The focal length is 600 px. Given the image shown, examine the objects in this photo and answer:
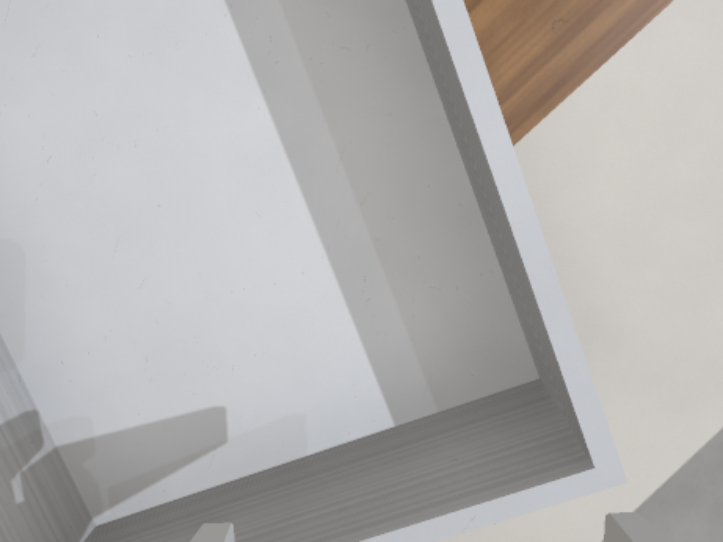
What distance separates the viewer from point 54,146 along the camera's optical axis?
0.215 m

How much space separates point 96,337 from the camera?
0.228 m

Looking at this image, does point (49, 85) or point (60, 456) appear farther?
point (60, 456)

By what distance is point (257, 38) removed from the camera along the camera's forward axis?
0.203 m

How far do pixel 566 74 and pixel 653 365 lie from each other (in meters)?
0.109

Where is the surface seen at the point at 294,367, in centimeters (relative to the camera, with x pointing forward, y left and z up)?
(22.6, 2.5, -3.6)

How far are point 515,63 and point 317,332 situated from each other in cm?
11.7

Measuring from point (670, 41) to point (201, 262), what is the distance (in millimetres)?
178

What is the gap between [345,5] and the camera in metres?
0.200

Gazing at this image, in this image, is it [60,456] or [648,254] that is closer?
[648,254]

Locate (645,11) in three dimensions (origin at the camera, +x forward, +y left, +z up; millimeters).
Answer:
(197, -94, 86)

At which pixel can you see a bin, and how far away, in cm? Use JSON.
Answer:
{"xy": [251, 268], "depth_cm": 21.9}

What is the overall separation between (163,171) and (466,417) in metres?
0.138

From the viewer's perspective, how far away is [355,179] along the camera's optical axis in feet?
0.691

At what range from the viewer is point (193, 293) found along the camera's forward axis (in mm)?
223

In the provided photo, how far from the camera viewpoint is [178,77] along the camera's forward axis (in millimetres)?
208

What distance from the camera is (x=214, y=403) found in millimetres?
231
